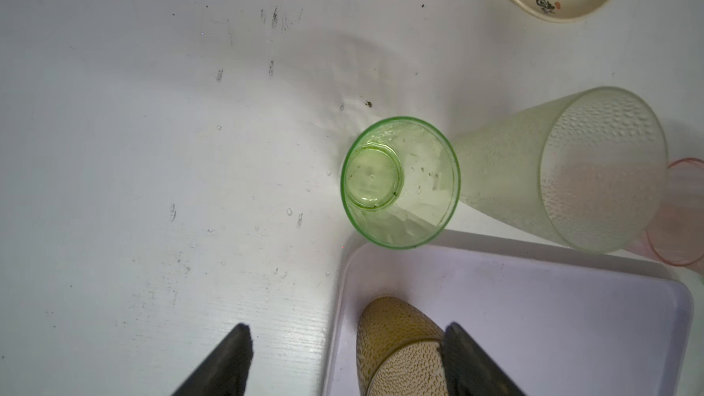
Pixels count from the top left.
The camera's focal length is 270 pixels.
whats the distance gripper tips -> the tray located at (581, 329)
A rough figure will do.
About 0.31 m from the tray located at (581, 329).
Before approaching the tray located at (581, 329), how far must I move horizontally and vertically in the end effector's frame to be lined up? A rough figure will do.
Shift 0.24 m right and 0.16 m down.
